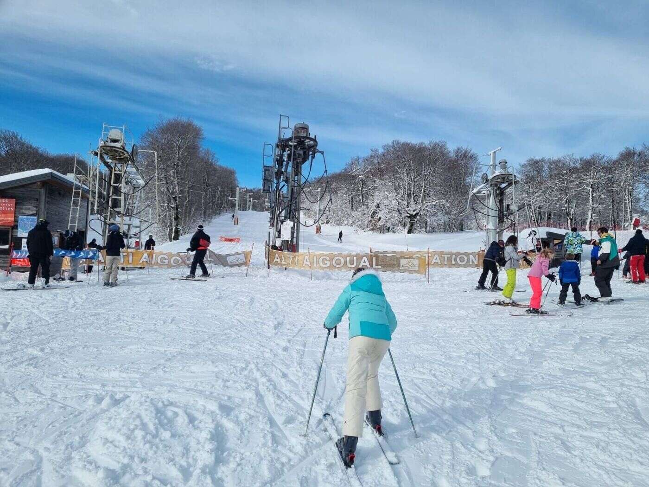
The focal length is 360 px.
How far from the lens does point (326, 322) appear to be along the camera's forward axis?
3293mm

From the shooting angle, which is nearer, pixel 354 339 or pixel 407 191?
pixel 354 339

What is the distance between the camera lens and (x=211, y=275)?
14.1 m

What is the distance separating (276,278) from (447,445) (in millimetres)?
11175

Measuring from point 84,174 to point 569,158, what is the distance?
52350 mm

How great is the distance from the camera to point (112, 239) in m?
10.6

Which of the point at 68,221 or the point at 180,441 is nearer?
the point at 180,441

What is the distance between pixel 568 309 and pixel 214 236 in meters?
38.2

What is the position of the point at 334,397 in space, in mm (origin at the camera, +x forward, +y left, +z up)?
(3936, -115, -1692)

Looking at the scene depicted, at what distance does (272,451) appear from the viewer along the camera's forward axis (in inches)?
112

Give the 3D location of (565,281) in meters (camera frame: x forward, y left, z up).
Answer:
(9.04, -6.09, -0.97)

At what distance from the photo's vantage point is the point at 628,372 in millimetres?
4676

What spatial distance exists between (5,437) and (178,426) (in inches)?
50.4

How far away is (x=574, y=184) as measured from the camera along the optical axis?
43.6 metres

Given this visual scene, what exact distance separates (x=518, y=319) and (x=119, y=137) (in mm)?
18547

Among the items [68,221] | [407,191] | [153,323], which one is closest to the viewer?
[153,323]

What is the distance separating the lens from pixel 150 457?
8.70 feet

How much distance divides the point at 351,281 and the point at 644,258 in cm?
1383

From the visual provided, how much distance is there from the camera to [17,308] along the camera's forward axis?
7.27 metres

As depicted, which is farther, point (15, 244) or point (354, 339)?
point (15, 244)

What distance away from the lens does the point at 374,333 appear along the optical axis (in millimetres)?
2967

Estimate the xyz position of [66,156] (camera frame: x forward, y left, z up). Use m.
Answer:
(65.31, 47.04, 15.88)

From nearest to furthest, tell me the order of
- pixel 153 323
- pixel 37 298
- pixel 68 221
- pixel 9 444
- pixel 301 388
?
pixel 9 444
pixel 301 388
pixel 153 323
pixel 37 298
pixel 68 221
